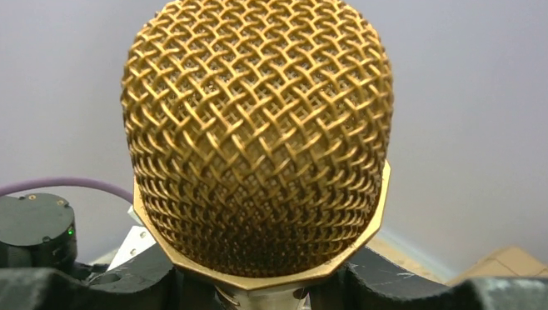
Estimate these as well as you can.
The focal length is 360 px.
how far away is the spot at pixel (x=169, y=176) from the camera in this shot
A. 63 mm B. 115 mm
A
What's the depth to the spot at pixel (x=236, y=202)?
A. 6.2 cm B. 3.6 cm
A
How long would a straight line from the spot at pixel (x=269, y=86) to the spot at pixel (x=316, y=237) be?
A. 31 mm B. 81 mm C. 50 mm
A
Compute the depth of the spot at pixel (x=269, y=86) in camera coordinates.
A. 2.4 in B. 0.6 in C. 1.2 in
A
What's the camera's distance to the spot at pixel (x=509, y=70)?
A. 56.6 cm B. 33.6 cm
A
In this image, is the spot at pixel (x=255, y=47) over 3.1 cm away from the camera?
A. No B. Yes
B
